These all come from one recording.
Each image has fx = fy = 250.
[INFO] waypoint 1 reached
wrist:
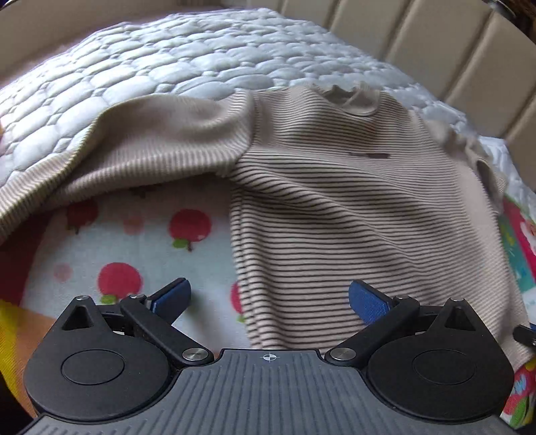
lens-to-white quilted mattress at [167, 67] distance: 291 millimetres
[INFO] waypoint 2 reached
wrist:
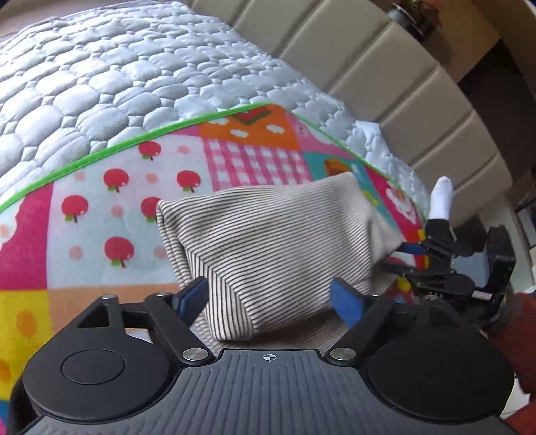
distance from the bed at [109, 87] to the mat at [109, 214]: 230 millimetres
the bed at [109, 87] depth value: 288 millimetres
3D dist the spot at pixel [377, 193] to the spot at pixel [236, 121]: 332 millimetres
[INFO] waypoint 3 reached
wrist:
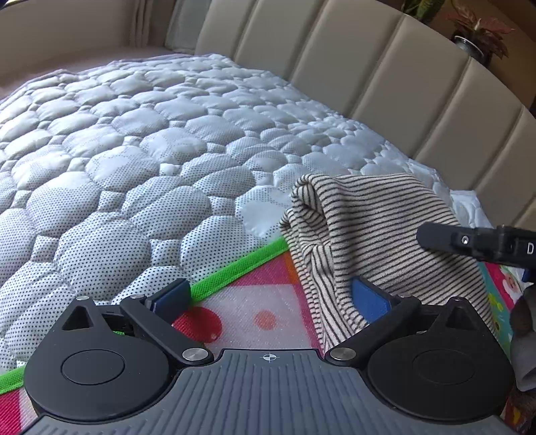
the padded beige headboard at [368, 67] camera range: 471 millimetres
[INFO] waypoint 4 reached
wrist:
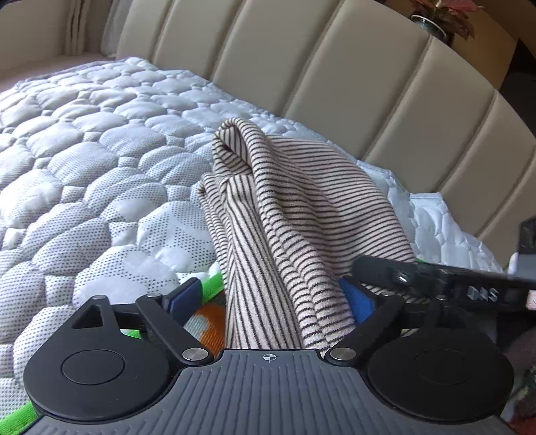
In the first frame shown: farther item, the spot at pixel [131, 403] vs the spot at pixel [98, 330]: the spot at pixel [98, 330]
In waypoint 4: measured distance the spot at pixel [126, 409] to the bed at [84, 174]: 222 millimetres
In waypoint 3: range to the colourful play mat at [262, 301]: 161 millimetres
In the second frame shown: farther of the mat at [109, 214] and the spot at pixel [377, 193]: the spot at pixel [377, 193]
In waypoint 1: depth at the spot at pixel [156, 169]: 158 millimetres
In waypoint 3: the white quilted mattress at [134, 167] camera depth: 211 millimetres
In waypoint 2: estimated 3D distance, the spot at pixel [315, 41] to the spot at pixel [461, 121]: 510 millimetres
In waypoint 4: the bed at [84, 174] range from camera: 185 millimetres
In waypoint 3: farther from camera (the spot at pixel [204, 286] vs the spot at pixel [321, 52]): the spot at pixel [321, 52]
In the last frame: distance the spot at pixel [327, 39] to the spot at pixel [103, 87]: 413 millimetres
